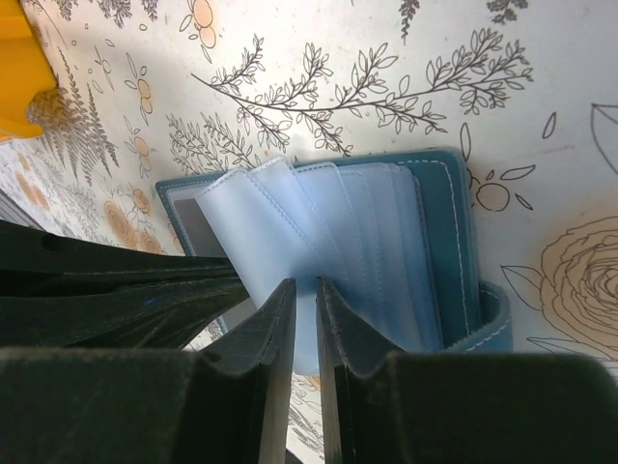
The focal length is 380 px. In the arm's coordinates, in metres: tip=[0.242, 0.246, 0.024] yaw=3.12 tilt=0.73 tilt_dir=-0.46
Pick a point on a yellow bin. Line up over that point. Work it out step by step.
Yellow bin: at (26, 74)
Where the gripper would land: (307, 284)
Gap right in the image ≈ -0.204 m
Gap up in the image ≈ 0.057 m
Image right, in the arm's axes = (cos(yaw), sin(yaw)) = (cos(3.12), sin(3.12)) = (-1.000, 0.022)
Image up, in the arm's axes = (-sin(yaw), cos(yaw)) = (-0.022, -1.000)
Move = gap right × image right + gap up × image up = -0.204 × (-1.000, 0.022) + 0.057 × (-0.022, -1.000) = (0.203, -0.061) m
New position = tip + move = (0.242, 0.246) + (0.203, -0.061) = (0.445, 0.185) m
Distance to move = √(0.203² + (-0.061)²) = 0.212 m
Lined up already (within 0.02 m)? 0.212 ≥ 0.02, so no
